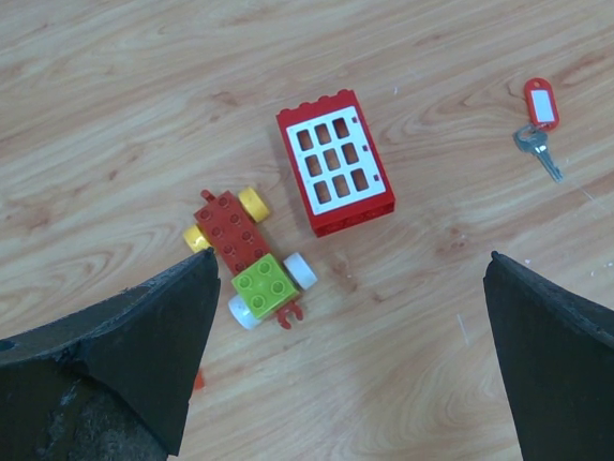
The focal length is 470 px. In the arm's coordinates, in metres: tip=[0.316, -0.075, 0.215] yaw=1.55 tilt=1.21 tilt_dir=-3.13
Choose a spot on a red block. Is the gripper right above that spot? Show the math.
Red block: pixel (335, 163)
Spot straight below the gripper: (374, 317)
Gap right in the image ≈ -0.027 m
Gap up in the image ≈ 0.109 m
Image right, in the arm's axes = (cos(yaw), sin(yaw)) = (cos(1.55), sin(1.55)) = (0.021, 1.000)
Image up, in the arm's axes = (-sin(yaw), cos(yaw)) = (-1.000, 0.021)
Move = gap right * image right + gap up * image up = -0.027 * (0.021, 1.000) + 0.109 * (-1.000, 0.021) = (-0.110, -0.025) m
New position = tip + move = (0.316, -0.075) + (-0.110, -0.025) = (0.206, -0.100) m
Length of the move = sqrt((-0.110)^2 + (-0.025)^2) = 0.113 m
Lined up (within 0.02 m)? 0.113 >= 0.02, so no
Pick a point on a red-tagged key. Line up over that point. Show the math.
Red-tagged key: pixel (538, 90)
Spot straight below the gripper: (374, 317)
Gap right in the image ≈ 0.137 m
Gap up in the image ≈ 0.183 m
Image right, in the arm's axes = (cos(yaw), sin(yaw)) = (cos(1.55), sin(1.55)) = (0.021, 1.000)
Image up, in the arm's axes = (-sin(yaw), cos(yaw)) = (-1.000, 0.021)
Move = gap right * image right + gap up * image up = 0.137 * (0.021, 1.000) + 0.183 * (-1.000, 0.021) = (-0.180, 0.141) m
New position = tip + move = (0.316, -0.075) + (-0.180, 0.141) = (0.136, 0.066) m
Length of the move = sqrt((-0.180)^2 + 0.141^2) = 0.229 m
Lined up already (within 0.02 m)? 0.229 >= 0.02, so no
